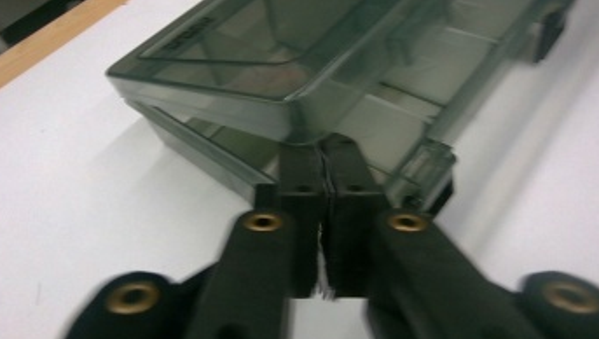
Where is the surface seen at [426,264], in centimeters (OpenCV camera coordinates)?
(2.2, 1.6, 6.5)

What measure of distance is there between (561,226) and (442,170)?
0.054 metres

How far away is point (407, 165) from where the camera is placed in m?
0.119

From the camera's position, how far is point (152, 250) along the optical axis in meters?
0.163

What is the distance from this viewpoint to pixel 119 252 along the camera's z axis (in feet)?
0.541

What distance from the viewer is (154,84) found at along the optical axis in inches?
5.78

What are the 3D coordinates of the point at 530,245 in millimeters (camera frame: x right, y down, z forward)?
(84, 28, 139)

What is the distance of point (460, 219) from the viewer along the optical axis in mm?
149

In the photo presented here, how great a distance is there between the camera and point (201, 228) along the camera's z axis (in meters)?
0.166

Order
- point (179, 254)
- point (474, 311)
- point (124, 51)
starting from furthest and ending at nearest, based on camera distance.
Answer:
point (124, 51) > point (179, 254) > point (474, 311)

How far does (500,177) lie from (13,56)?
0.395m

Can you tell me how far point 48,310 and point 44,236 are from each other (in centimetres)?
4.0

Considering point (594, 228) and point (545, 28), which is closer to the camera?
point (594, 228)

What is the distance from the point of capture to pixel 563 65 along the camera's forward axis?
190mm

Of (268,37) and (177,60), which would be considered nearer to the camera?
(177,60)

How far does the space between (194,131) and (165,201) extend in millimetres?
54

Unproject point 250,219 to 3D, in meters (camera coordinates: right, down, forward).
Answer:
(-0.010, 0.010, 0.076)

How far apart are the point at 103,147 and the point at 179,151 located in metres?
0.053

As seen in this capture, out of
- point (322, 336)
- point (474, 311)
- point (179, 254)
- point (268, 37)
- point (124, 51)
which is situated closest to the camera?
point (474, 311)

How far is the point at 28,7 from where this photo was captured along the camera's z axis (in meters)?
1.312

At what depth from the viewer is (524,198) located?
0.151 meters

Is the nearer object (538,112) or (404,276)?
(404,276)
